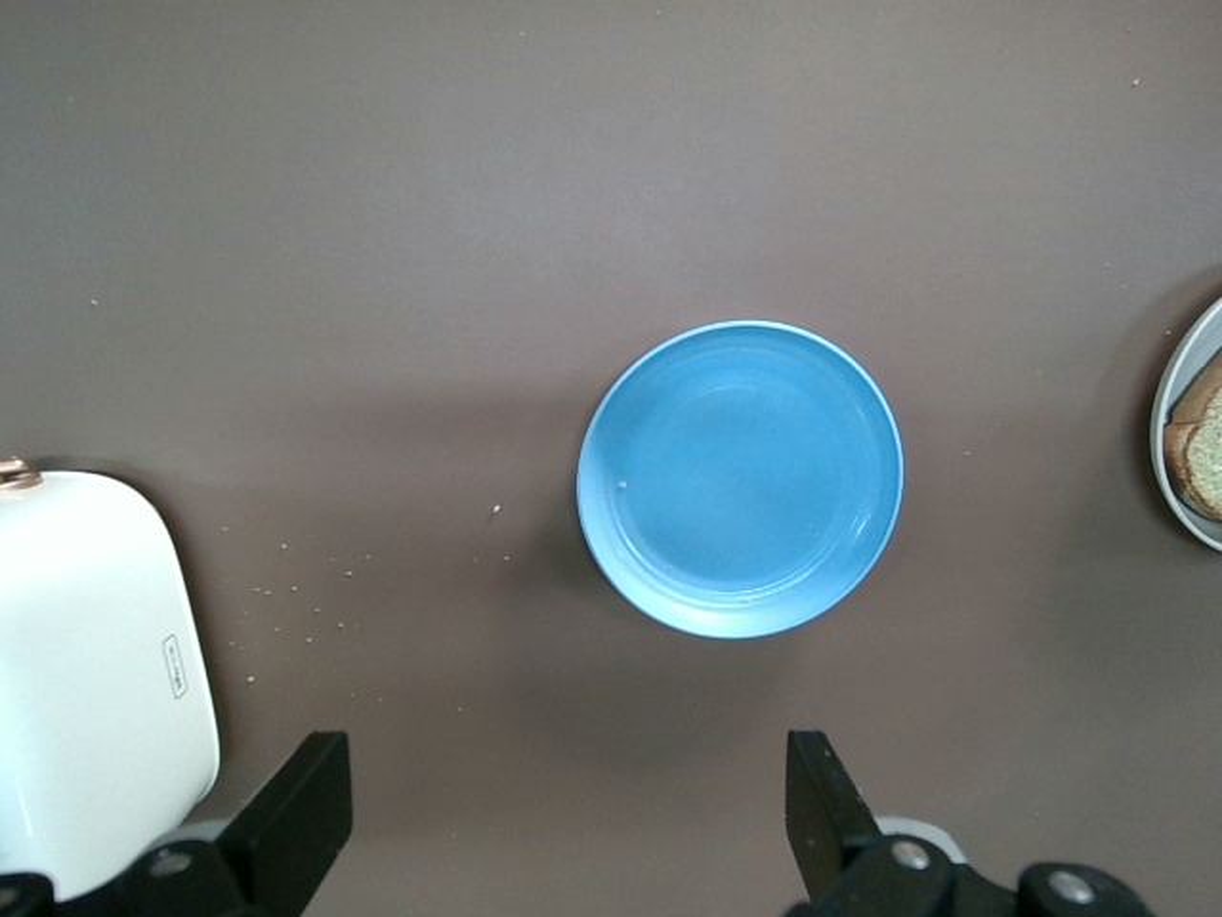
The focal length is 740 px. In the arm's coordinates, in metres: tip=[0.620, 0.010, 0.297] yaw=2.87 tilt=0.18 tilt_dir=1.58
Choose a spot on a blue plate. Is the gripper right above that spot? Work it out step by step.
Blue plate: at (739, 469)
Going straight down, the gripper lands at: (575, 442)
Gap right in the picture ≈ 0.102 m
Gap up in the picture ≈ -0.020 m
Picture right, in the arm's axes = (cos(yaw), sin(yaw)) = (cos(2.87), sin(2.87)) = (-0.963, 0.268)
Picture up, in the arm's axes = (-sin(yaw), cos(yaw)) = (-0.268, -0.963)
Move = gap right × picture right + gap up × picture up = 0.102 × (-0.963, 0.268) + (-0.020) × (-0.268, -0.963) = (-0.093, 0.047) m
New position = tip + move = (0.620, 0.010) + (-0.093, 0.047) = (0.527, 0.057) m
Length of the move = √((-0.093)² + 0.047²) = 0.104 m
Lined up (within 0.02 m)? 0.104 ≥ 0.02, so no
